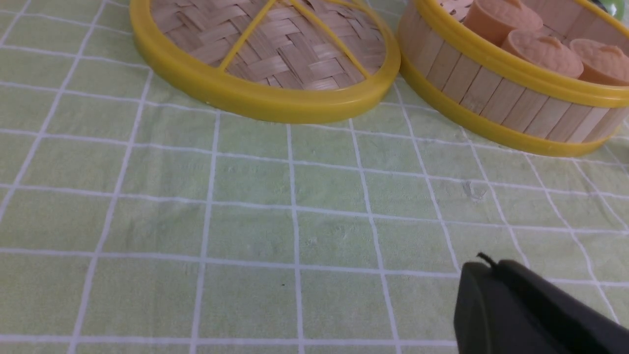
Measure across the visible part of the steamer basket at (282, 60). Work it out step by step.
True span: about 19.9 cm
Edge pixels: (147, 61), (399, 61)
Apparent span = 399 - 147 = 252 px
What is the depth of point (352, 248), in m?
0.25
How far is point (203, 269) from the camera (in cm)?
21.8
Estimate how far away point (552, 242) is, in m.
0.29
